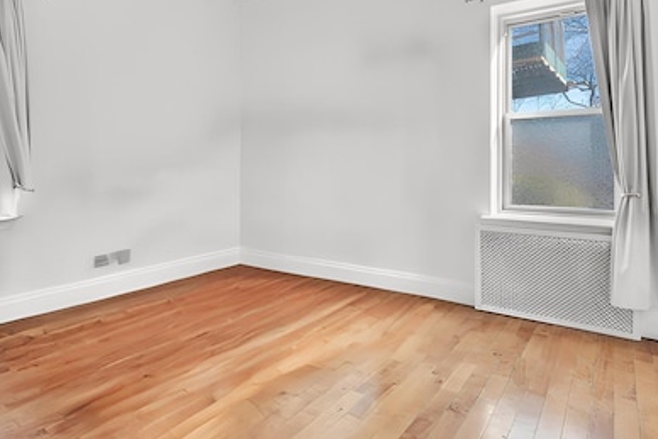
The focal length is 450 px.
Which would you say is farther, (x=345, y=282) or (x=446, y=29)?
(x=345, y=282)

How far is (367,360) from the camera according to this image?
8.30ft

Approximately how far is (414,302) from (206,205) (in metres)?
2.13

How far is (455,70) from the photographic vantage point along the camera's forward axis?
134 inches

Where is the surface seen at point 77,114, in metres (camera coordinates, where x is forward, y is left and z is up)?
(3.12, 1.90, 0.79)

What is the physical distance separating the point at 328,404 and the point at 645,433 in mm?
1230

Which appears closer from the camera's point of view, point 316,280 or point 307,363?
point 307,363

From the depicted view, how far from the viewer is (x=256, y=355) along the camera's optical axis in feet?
8.31

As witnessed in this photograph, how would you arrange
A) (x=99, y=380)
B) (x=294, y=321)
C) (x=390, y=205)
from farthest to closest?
(x=390, y=205) > (x=294, y=321) > (x=99, y=380)

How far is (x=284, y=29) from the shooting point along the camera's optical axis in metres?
4.21

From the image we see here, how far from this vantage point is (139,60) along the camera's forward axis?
11.6ft

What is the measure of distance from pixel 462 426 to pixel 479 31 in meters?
2.65

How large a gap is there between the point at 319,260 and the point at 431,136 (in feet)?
5.03

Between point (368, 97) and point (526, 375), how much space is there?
2381 millimetres

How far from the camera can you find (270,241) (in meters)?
4.55

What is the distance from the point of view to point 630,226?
2792mm

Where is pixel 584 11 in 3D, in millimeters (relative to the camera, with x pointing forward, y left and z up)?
(3089, -1710, 1428)

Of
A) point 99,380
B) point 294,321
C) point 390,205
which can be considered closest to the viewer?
point 99,380

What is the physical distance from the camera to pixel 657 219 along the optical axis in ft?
9.10

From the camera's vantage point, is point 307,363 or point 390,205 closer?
point 307,363

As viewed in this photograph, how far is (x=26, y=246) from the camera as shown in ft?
9.59

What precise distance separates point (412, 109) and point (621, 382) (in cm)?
219

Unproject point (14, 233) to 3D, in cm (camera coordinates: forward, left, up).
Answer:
(286, 215, -9)
